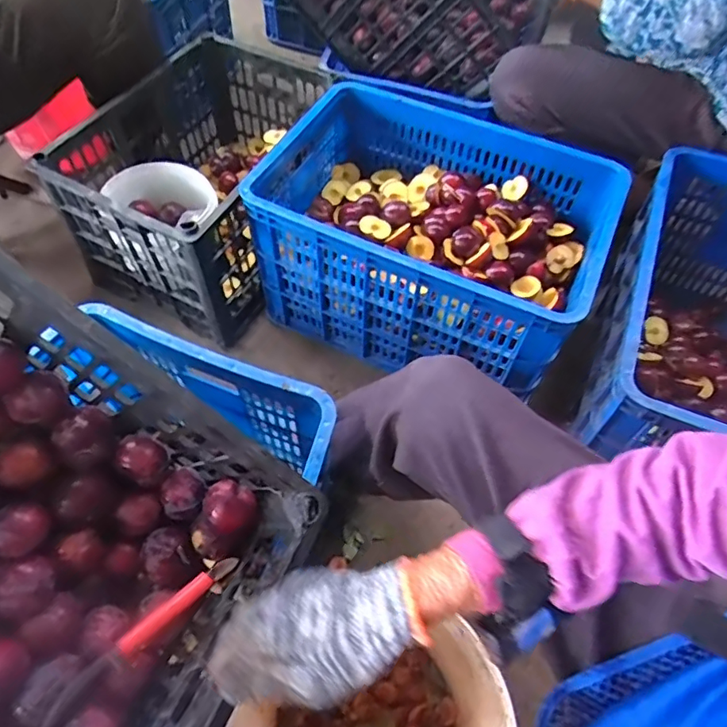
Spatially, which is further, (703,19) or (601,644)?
(703,19)

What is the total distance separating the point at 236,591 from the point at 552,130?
2.913ft

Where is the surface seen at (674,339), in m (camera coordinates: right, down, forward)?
(0.574, -0.045, 0.988)

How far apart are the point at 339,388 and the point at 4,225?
0.875 metres

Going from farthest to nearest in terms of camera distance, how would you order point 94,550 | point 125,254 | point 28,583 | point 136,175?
1. point 136,175
2. point 125,254
3. point 94,550
4. point 28,583

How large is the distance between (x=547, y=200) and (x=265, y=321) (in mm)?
576

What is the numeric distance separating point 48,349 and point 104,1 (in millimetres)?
739

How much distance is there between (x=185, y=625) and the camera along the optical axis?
519mm

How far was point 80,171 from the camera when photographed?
933 mm

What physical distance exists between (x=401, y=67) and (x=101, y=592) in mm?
1081

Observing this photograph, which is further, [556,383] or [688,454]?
[556,383]

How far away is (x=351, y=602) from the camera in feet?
1.144

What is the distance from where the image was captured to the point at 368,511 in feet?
2.762

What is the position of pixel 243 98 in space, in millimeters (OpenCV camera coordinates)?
(-261, -577, 1163)

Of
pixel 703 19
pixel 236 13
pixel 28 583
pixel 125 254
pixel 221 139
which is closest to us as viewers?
pixel 28 583

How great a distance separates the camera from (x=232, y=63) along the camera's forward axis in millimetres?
1105

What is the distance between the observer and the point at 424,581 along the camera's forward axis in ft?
1.147

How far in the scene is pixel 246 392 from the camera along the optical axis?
676mm

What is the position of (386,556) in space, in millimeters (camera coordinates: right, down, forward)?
(35, 301, 834)

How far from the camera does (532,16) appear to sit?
1.170 metres

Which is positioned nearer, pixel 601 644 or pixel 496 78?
pixel 601 644

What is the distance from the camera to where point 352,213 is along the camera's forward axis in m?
0.935

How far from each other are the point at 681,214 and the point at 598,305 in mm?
215
